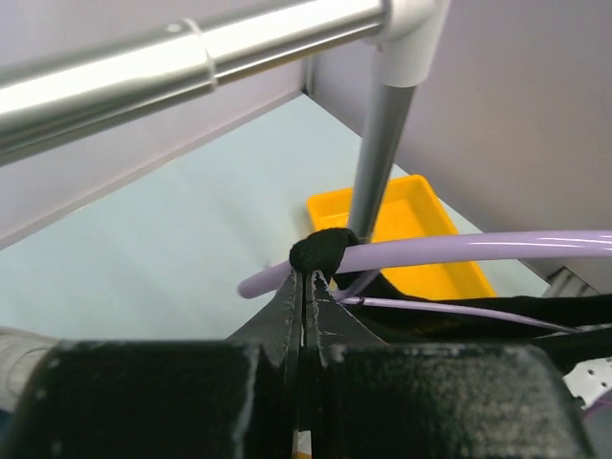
More than 13 cm between the camera and point 374,134? (yes/no) Yes.
Between point 271,120 and point 417,178, which is nearer the lens? Point 417,178.
Distance, point 510,207 to point 246,174, in cm? 54.1 cm.
please estimate depth for point 510,207
Measure in cm. 73.4 cm.
